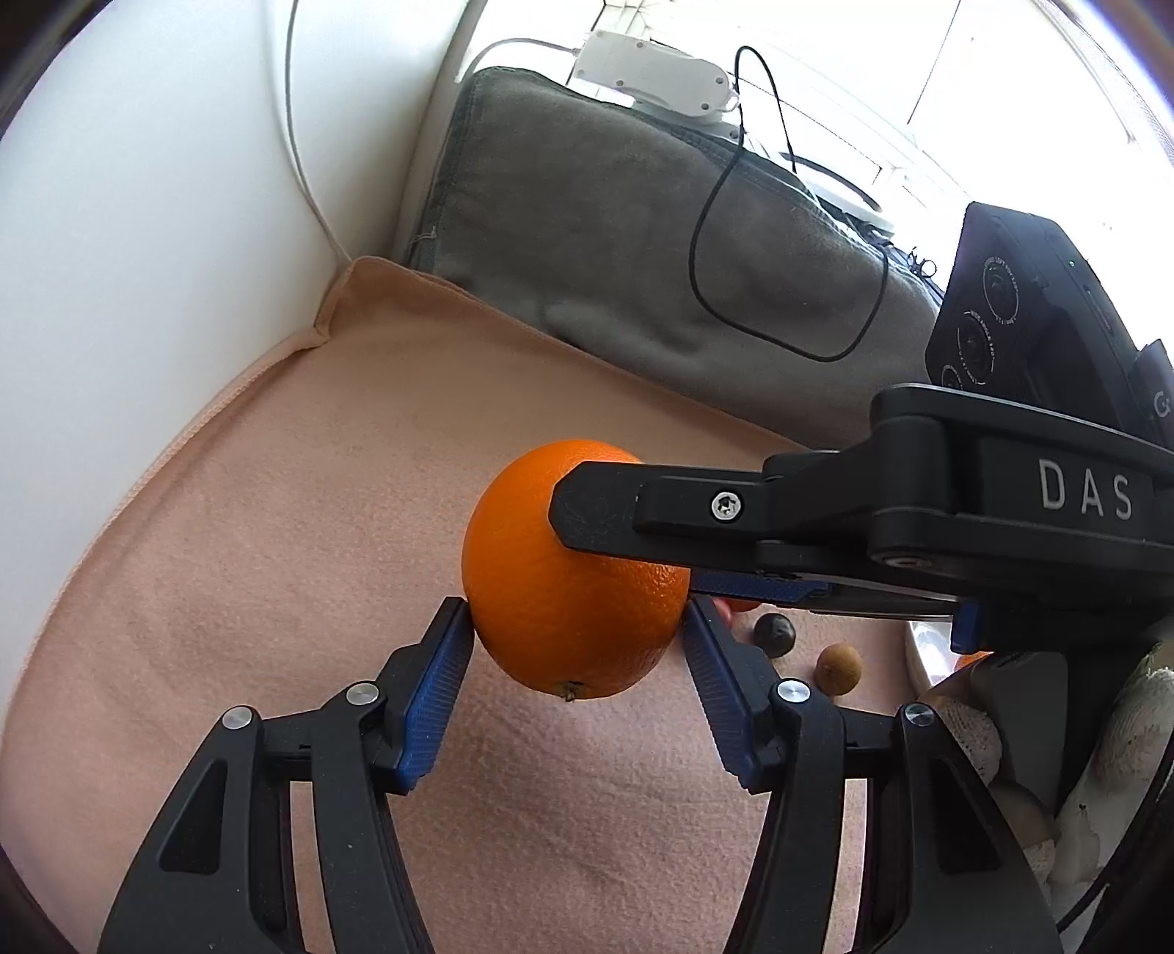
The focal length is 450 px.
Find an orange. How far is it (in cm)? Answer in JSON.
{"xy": [572, 624], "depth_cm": 9.6}
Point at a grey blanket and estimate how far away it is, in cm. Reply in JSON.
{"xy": [564, 203], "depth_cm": 27.2}
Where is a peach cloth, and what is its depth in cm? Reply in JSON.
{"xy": [291, 548], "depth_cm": 15.7}
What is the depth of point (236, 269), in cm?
15.0
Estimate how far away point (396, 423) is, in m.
0.23
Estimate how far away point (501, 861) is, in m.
0.11
